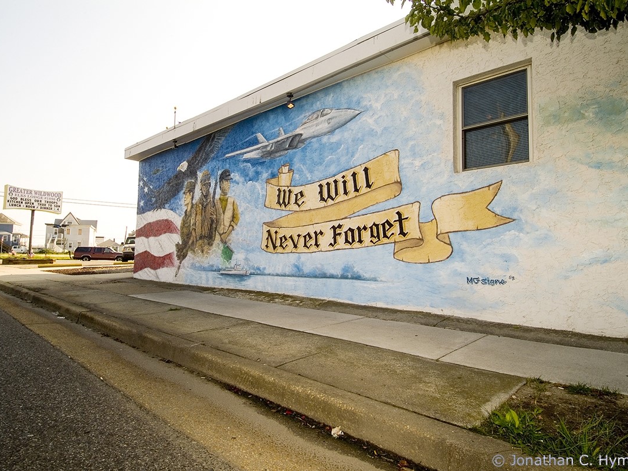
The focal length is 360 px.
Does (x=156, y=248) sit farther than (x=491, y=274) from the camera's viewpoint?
Yes

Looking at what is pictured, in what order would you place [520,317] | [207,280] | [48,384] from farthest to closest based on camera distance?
[207,280] > [520,317] > [48,384]

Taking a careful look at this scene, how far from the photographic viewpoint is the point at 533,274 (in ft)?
15.4

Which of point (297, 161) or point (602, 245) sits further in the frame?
point (297, 161)

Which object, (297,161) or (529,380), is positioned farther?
(297,161)

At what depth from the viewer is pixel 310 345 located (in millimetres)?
4032

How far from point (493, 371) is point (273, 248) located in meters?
5.33

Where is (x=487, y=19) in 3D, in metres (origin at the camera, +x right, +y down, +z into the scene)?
(1.37, -1.71, 2.90)

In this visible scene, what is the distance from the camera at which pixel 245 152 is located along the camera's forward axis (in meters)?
8.74

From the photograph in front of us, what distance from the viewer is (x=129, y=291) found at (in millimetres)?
8825

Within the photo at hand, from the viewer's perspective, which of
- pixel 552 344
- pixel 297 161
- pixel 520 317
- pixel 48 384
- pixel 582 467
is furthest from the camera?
pixel 297 161

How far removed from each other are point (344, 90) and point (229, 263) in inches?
187

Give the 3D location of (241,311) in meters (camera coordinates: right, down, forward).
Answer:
(-1.25, 1.30, 6.16)

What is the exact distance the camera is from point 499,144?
206 inches

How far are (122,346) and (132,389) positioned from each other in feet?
5.38

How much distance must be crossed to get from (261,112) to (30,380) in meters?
6.86

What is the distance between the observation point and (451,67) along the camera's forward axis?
18.1 ft

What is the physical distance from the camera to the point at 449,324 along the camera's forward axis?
16.4 ft

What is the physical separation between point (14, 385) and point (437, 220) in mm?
5364

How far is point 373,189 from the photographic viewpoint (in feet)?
20.5

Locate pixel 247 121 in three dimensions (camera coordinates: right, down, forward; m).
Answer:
(-1.63, -2.80, 8.81)

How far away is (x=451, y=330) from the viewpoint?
4.70 meters

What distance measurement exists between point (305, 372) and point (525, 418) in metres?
1.65
